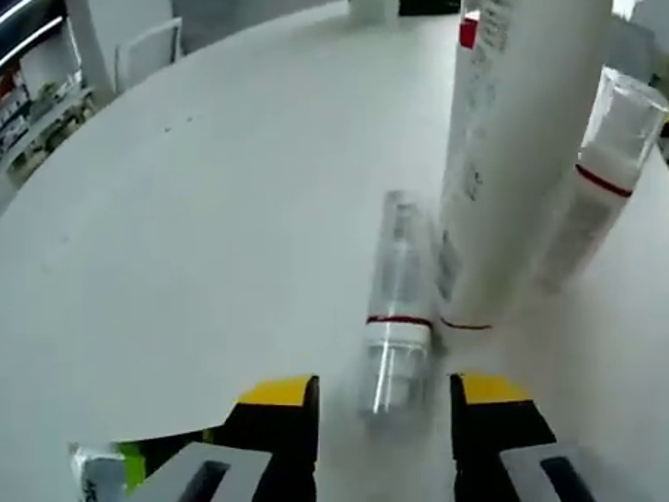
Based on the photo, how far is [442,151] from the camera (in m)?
0.239

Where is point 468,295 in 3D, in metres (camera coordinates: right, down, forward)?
(0.046, 0.016, 0.100)

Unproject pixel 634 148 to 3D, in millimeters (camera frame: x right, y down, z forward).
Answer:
(106, -37, 68)

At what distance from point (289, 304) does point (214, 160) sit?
18.7 cm

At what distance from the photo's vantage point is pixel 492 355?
133mm

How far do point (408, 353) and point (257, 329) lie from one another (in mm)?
84

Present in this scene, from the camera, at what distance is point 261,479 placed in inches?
2.09

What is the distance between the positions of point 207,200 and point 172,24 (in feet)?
3.464

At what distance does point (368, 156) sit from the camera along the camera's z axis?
247 millimetres

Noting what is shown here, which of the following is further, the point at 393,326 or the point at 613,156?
the point at 393,326

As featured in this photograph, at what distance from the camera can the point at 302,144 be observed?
273 mm

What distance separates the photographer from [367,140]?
0.263 m

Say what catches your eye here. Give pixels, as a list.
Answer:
- clear bottle (399,303)

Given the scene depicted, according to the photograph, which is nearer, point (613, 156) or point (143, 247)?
point (613, 156)

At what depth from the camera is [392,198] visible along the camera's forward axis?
208 millimetres

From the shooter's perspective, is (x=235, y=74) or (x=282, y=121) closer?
(x=282, y=121)

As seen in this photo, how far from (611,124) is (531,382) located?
0.121 meters

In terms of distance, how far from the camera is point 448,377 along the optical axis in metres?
0.131
